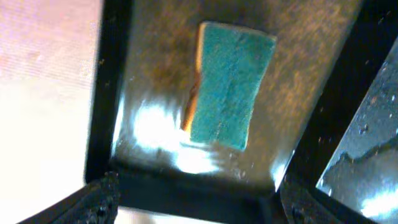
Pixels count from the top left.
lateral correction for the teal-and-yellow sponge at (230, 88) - Right.
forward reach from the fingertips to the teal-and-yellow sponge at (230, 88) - 6.8 centimeters.
